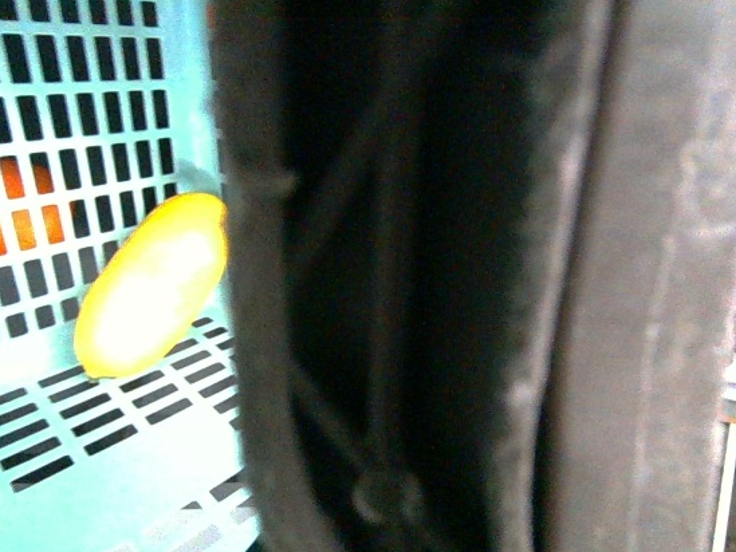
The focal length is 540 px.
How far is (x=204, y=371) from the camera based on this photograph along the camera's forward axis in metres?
0.306

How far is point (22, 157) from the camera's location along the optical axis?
262mm

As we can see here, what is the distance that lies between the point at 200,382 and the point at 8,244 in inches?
4.71

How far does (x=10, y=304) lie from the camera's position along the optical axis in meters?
0.283

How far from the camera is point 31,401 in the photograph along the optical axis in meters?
0.280

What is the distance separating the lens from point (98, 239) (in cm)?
30.2

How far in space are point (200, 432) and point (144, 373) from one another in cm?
5.5

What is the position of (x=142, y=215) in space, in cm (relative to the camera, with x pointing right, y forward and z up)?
(-13.1, 31.2, 3.5)

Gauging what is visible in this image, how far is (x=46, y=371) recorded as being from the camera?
0.301 metres

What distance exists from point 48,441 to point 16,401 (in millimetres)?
38

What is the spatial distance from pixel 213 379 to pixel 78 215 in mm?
116

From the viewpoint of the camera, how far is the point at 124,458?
25.4 centimetres

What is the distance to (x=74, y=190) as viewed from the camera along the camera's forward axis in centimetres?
28.4

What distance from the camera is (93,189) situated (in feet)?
0.954

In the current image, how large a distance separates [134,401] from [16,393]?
0.209 ft

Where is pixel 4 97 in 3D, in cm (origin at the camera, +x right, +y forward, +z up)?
(-16.7, 24.7, 8.2)

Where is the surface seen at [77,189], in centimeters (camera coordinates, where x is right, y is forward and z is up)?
(-15.4, 28.5, 4.6)
